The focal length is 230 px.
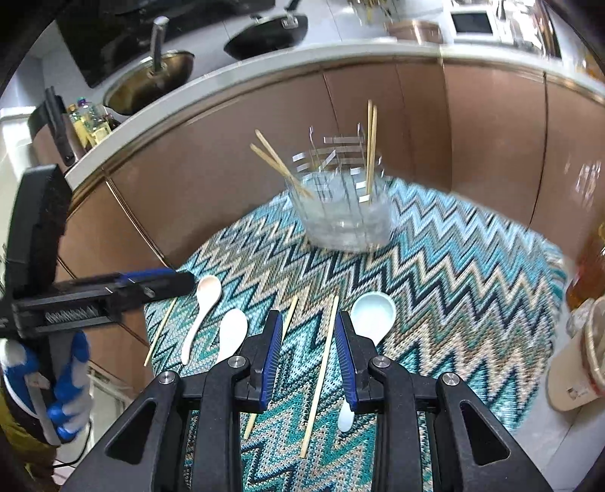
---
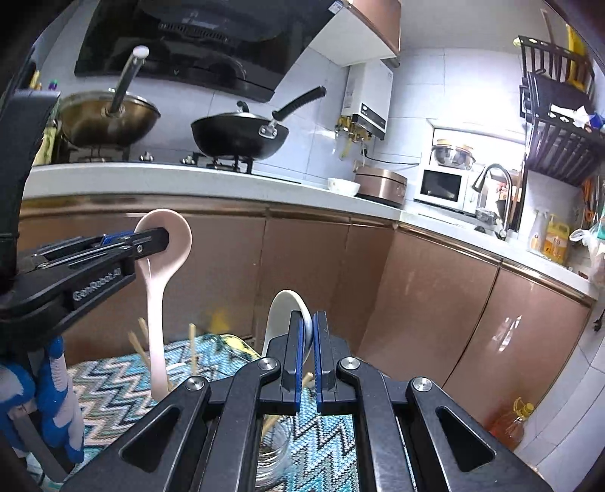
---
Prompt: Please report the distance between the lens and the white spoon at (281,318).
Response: 14.0 cm

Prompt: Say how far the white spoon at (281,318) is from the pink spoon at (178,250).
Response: 10.3 cm

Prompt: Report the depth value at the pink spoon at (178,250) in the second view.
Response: 16.8 cm

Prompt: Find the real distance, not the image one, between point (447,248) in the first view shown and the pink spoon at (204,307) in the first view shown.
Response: 38.1 cm

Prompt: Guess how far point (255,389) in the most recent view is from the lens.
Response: 6.7 cm

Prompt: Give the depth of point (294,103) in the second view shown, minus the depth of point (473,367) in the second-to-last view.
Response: 31.6 cm

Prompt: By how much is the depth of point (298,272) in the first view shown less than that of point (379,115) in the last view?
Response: 89.6 cm

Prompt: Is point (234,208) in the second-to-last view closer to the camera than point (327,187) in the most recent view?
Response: yes

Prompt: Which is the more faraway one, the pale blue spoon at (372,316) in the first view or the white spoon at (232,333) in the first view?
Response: the white spoon

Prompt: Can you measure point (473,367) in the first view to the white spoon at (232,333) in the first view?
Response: 28.9 cm

